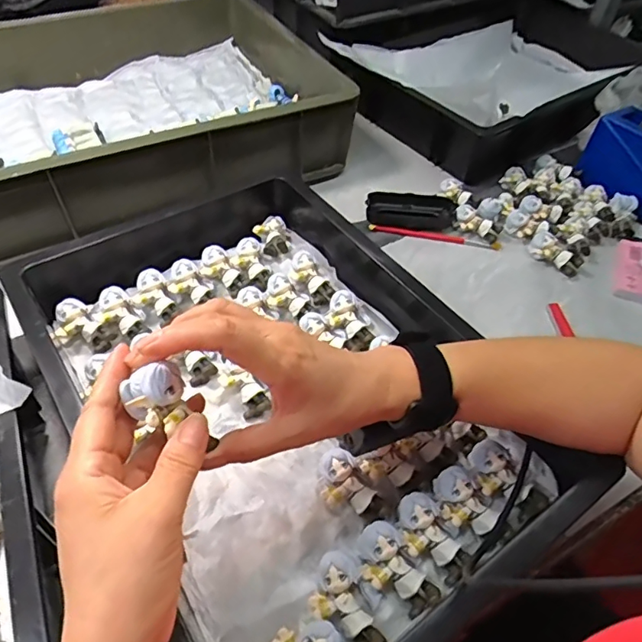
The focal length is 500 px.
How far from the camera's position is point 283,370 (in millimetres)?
276

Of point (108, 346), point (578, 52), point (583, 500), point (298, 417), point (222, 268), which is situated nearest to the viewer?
point (298, 417)

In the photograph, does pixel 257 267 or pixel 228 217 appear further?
pixel 228 217

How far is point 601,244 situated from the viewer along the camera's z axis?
0.580 m

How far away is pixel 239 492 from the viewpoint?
383mm

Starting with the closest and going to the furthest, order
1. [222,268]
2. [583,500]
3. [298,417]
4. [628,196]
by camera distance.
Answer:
[298,417] → [583,500] → [222,268] → [628,196]

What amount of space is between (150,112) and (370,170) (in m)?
0.331

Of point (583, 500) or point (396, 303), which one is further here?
point (396, 303)

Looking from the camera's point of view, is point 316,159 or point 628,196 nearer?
point 628,196

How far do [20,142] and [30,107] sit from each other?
0.092 m

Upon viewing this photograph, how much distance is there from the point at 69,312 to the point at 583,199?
1.908 feet

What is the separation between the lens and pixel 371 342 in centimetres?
46.7

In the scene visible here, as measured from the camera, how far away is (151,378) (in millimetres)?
262

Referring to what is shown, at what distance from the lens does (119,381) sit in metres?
0.266

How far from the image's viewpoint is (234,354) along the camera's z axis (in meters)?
0.265

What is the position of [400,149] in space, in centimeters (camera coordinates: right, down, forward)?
(11.5, -24.9, 73.1)

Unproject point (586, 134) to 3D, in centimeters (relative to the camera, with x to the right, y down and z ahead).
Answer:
(32.9, -23.1, 62.4)

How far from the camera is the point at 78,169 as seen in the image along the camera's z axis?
1.836ft

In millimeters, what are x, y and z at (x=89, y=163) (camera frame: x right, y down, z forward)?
(-260, -178, 567)

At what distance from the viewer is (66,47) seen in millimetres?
752

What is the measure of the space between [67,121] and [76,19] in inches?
6.76

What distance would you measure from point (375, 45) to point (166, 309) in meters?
0.527
